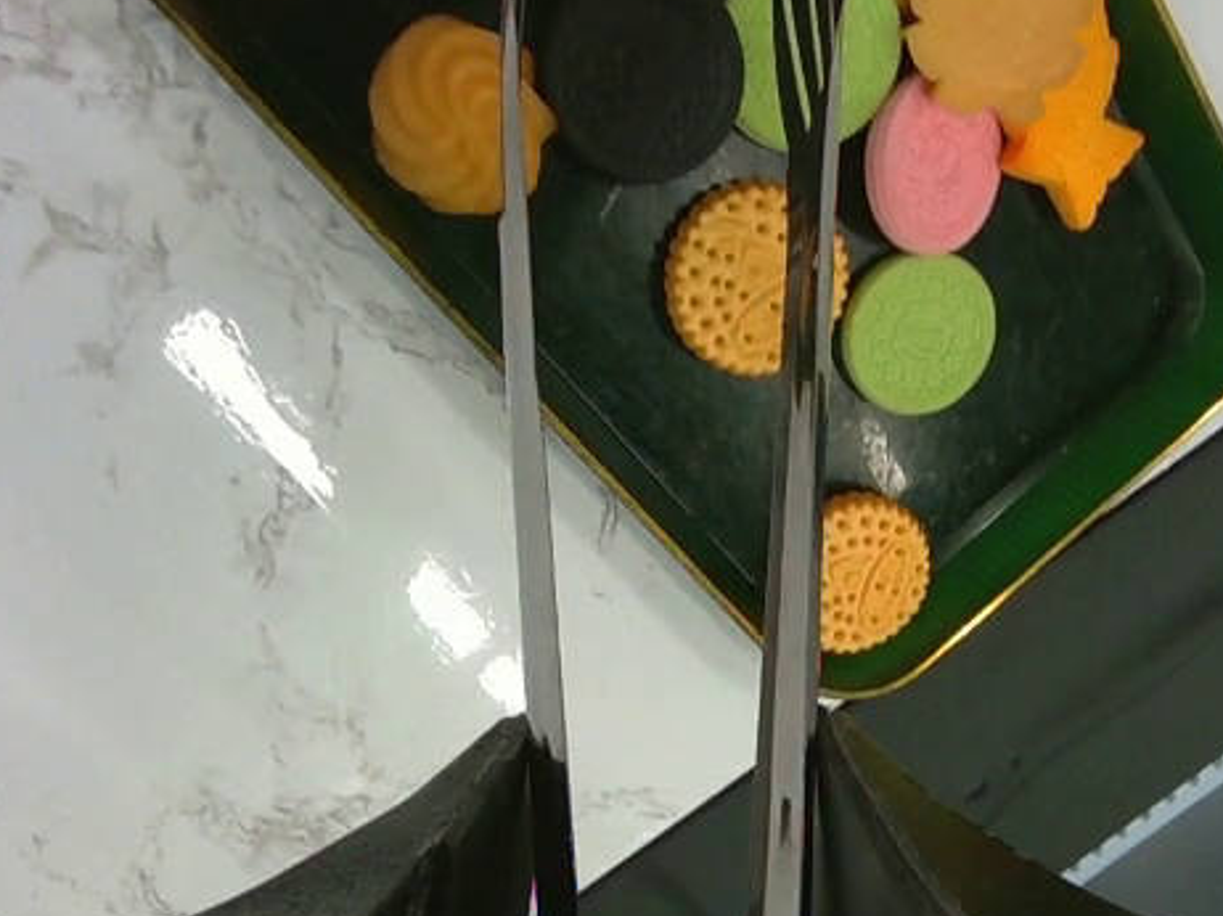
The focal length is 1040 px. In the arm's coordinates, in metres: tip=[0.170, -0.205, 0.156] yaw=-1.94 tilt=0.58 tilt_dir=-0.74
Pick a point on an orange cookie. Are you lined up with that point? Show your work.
Orange cookie: at (726, 263)
Spot straight below the gripper: (549, 489)
Offset right in the picture ≈ 0.044 m
Offset up in the picture ≈ 0.060 m
Picture right, in the arm's axes = (cos(yaw), sin(yaw)) = (cos(-1.94), sin(-1.94)) = (-0.361, -0.933)
Picture up, in the arm's axes = (-sin(yaw), cos(yaw)) = (0.933, -0.361)
Move = offset right · picture right + offset up · picture up = 0.044 · (-0.361, -0.933) + 0.060 · (0.933, -0.361) = (0.040, -0.063) m
Target = tip + move = (0.170, -0.205) + (0.040, -0.063) = (0.210, -0.268) m
Length of the move = √(0.040² + (-0.063)²) = 0.075 m
Lined up (within 0.02 m)? 0.075 ≥ 0.02, so no
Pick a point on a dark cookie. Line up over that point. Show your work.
Dark cookie: at (644, 48)
Spot straight below the gripper: (549, 489)
Offset right in the picture ≈ 0.023 m
Offset up in the picture ≈ 0.107 m
Picture right, in the arm's axes = (cos(yaw), sin(yaw)) = (cos(-1.94), sin(-1.94)) = (-0.361, -0.933)
Picture up, in the arm's axes = (-sin(yaw), cos(yaw)) = (0.933, -0.361)
Move = offset right · picture right + offset up · picture up = 0.023 · (-0.361, -0.933) + 0.107 · (0.933, -0.361) = (0.092, -0.060) m
Target = tip + move = (0.170, -0.205) + (0.092, -0.060) = (0.262, -0.265) m
Length of the move = √(0.092² + (-0.060)²) = 0.110 m
Lined up before the move (within 0.02 m)? 0.110 ≥ 0.02, so no
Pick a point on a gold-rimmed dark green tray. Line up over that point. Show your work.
Gold-rimmed dark green tray: at (1136, 321)
Spot straight below the gripper: (549, 489)
Offset right in the picture ≈ 0.176 m
Offset up in the picture ≈ 0.041 m
Picture right, in the arm's axes = (cos(yaw), sin(yaw)) = (cos(-1.94), sin(-1.94)) = (-0.361, -0.933)
Picture up, in the arm's axes = (-sin(yaw), cos(yaw)) = (0.933, -0.361)
Move = offset right · picture right + offset up · picture up = 0.176 · (-0.361, -0.933) + 0.041 · (0.933, -0.361) = (-0.025, -0.179) m
Target = tip + move = (0.170, -0.205) + (-0.025, -0.179) = (0.145, -0.384) m
Length of the move = √((-0.025)² + (-0.179)²) = 0.181 m
Lined up before the move (within 0.02 m)? 0.181 ≥ 0.02, so no
